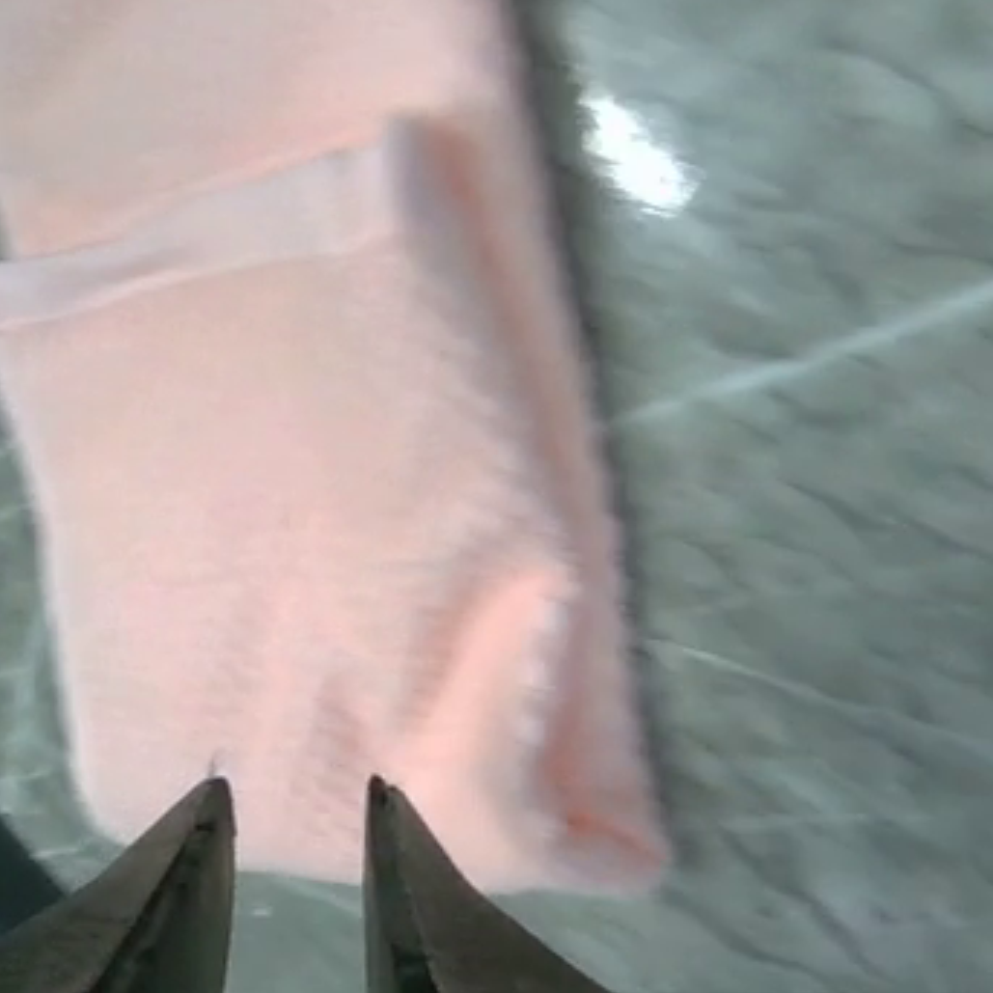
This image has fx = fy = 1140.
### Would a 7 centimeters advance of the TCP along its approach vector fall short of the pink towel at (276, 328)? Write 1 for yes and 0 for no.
1

